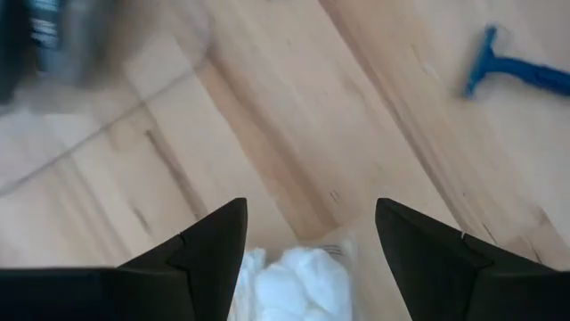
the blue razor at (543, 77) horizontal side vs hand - right
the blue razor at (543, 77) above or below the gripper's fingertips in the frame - above
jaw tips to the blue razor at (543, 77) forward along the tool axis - 0.065 metres
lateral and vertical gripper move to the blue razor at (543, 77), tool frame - right by 0.128 metres; up by 0.046 metres
